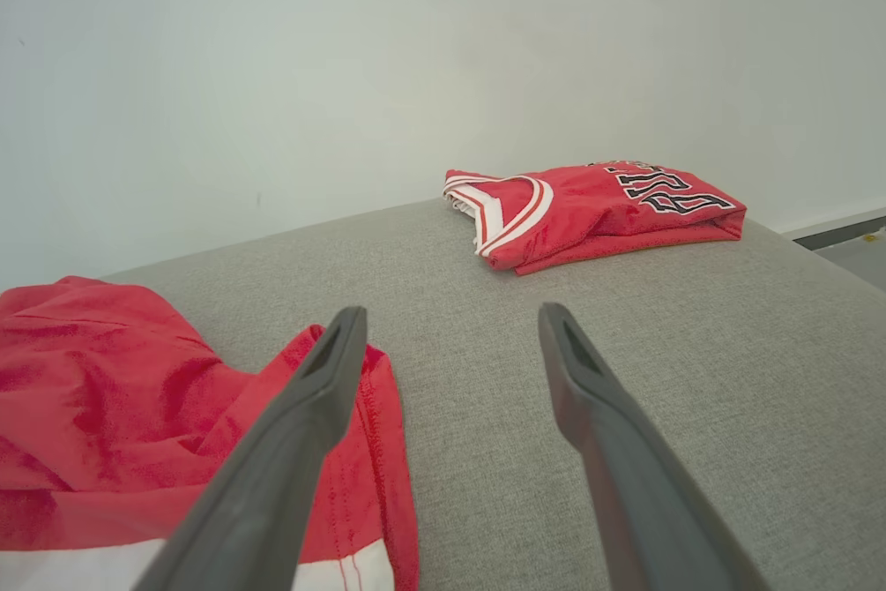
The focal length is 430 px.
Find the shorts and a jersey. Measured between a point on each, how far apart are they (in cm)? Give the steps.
Shorts: pixel (78, 407), depth ≈ 19.2 cm
Jersey: pixel (591, 213), depth ≈ 31.2 cm
Difference in the image plane ≈ 29.2 cm
Depth difference = 31.2 - 19.2 = 12.0 cm
Distance = sqrt(difference in the image plane^2 + depth difference^2) = sqrt(29.2^2 + 12.0^2) = 31.6 cm
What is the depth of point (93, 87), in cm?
50.5
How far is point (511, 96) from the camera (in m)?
0.603
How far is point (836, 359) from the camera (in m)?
0.219
